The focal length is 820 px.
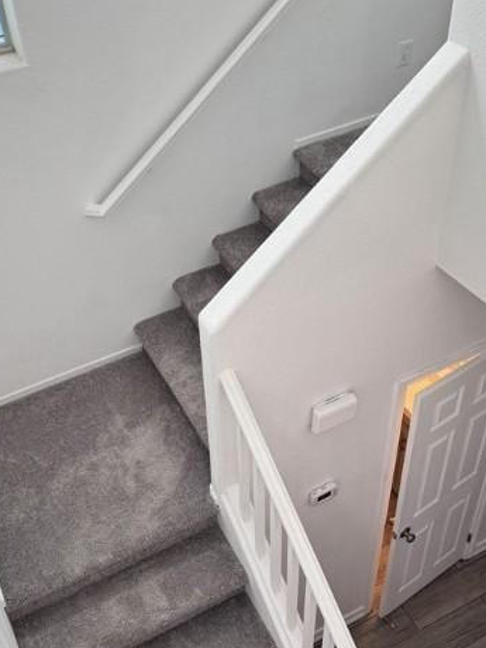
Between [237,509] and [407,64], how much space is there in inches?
109

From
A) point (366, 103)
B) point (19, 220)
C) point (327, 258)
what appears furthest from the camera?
point (366, 103)

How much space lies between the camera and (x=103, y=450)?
445 centimetres

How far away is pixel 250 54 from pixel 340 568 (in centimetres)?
302

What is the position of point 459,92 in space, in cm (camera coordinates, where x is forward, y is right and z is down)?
(328, 87, -93)

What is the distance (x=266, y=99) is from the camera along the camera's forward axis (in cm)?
443

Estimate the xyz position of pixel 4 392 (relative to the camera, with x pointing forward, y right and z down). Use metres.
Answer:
(4.62, -1.36, 0.39)

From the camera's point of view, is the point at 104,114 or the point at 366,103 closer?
the point at 104,114

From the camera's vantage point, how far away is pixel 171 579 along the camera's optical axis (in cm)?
408

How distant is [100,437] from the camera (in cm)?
450

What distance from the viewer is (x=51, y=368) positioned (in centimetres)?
470

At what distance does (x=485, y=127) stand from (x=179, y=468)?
2294 mm

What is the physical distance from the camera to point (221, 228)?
4792mm

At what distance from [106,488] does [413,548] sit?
84.5 inches

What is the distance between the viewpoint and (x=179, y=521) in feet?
13.5

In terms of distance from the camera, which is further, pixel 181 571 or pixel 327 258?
pixel 181 571

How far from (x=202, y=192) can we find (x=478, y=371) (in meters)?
1.84

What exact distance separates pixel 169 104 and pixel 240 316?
140 centimetres

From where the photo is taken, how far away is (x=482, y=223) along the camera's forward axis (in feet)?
11.4

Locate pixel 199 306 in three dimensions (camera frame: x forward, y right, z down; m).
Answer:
(4.66, -0.25, -0.10)

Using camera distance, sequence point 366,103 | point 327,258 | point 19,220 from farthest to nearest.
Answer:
point 366,103, point 19,220, point 327,258

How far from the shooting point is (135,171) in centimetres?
413

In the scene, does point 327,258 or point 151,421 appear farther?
point 151,421
